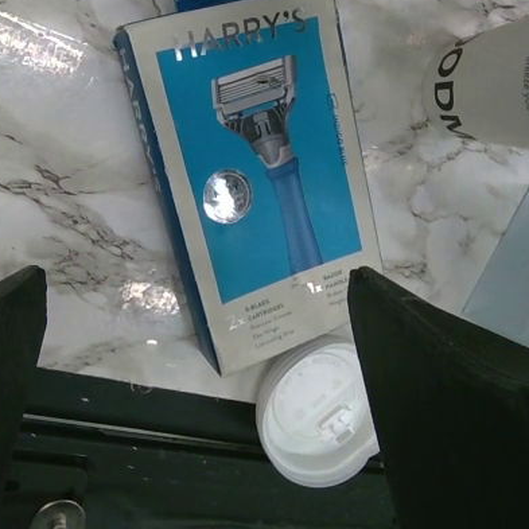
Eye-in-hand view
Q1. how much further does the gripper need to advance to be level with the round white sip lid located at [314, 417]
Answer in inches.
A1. 1.3 in

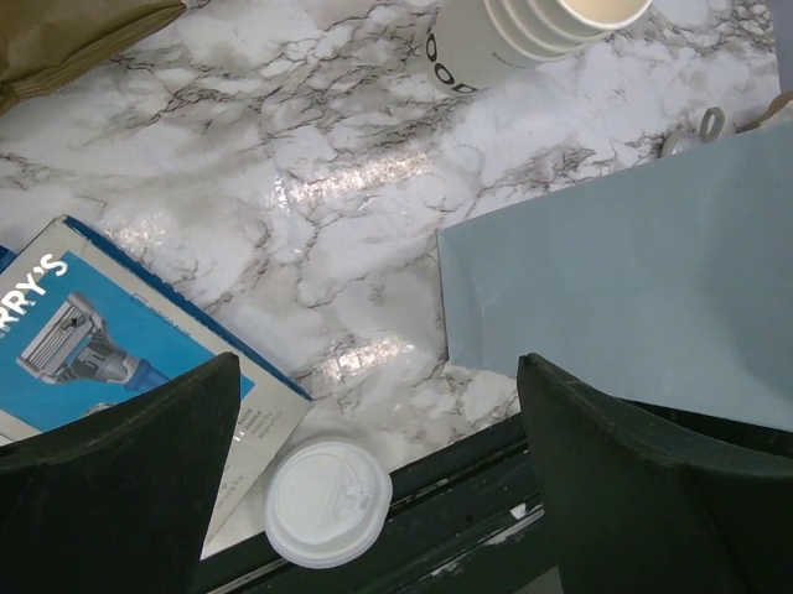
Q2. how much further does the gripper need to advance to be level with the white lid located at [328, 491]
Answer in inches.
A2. 1.6 in

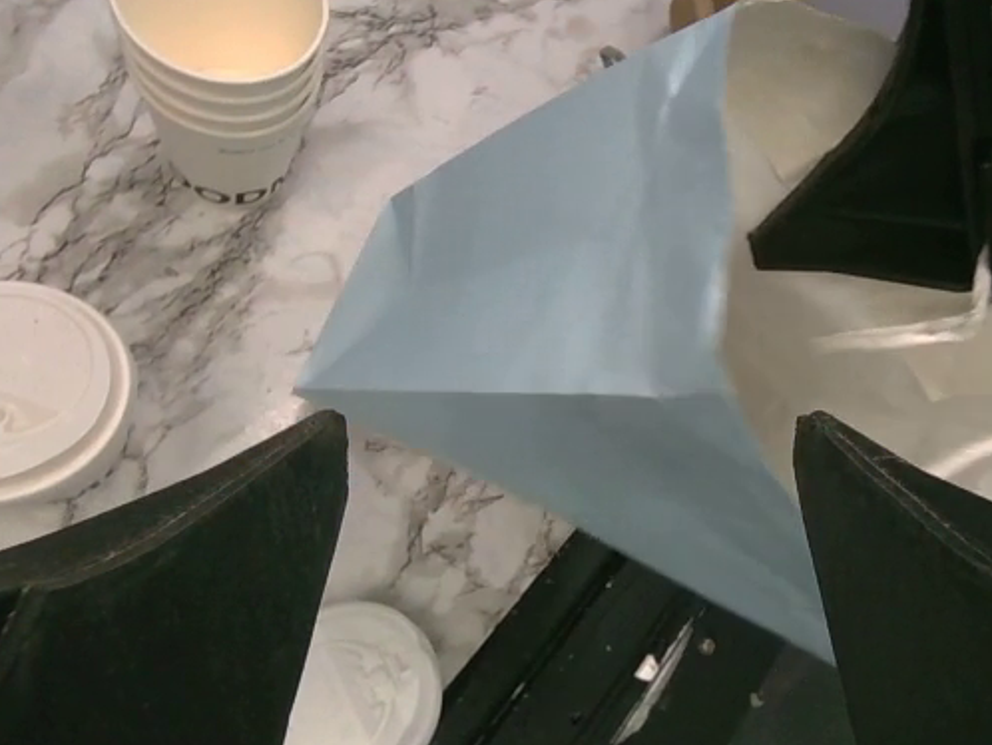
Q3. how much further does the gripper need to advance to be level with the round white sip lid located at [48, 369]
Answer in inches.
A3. 3.9 in

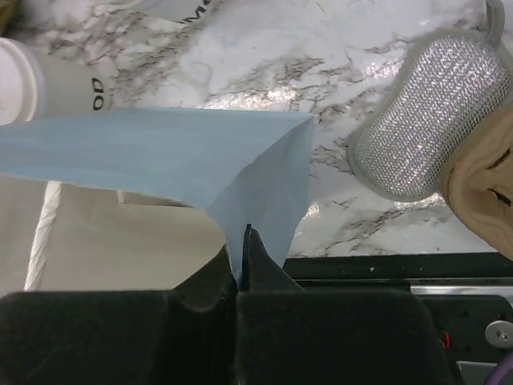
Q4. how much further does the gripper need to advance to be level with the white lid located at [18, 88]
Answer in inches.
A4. 7.3 in

